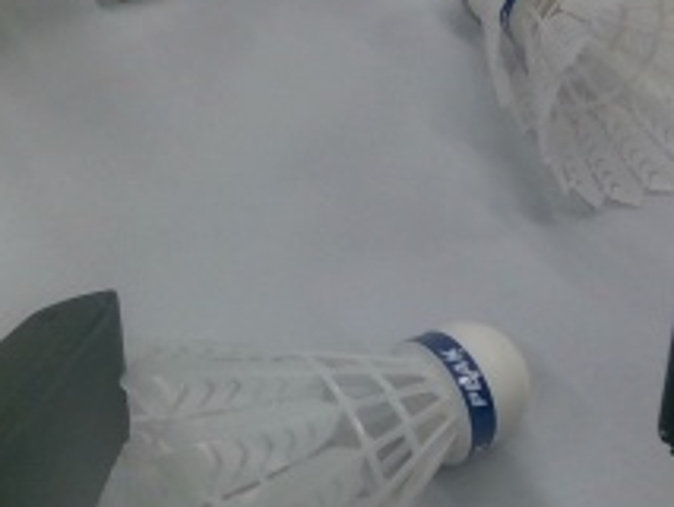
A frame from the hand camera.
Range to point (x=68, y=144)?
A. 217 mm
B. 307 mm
A
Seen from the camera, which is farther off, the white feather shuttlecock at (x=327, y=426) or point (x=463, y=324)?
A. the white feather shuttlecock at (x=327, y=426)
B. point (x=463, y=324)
B
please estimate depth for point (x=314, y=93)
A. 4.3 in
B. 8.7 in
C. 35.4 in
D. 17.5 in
B
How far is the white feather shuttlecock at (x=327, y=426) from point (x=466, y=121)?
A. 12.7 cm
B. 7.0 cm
A
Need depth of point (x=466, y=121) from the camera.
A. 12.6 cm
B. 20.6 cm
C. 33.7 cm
B
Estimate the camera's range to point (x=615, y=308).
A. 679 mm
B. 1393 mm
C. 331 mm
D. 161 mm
D
